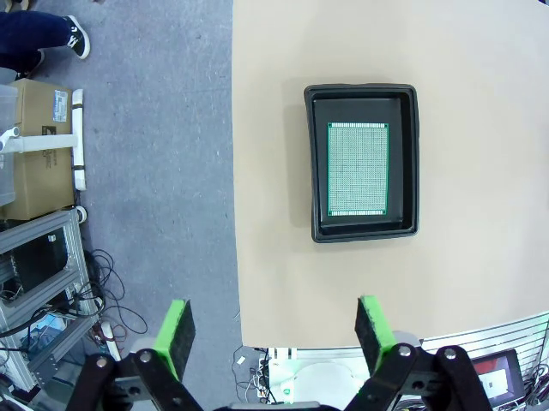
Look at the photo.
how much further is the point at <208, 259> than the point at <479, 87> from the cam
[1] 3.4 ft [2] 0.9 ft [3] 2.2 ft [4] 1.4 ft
1
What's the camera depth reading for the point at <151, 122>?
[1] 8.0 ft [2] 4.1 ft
2
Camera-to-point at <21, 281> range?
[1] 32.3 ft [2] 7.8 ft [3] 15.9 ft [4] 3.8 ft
4
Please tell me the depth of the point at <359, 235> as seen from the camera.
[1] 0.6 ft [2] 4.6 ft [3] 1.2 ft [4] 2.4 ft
3
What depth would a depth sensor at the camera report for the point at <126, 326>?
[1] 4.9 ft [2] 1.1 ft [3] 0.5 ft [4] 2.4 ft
1
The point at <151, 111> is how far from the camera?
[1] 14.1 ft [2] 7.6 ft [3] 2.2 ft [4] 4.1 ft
4
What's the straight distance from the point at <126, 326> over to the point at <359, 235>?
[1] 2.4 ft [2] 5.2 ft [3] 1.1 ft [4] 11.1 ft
2
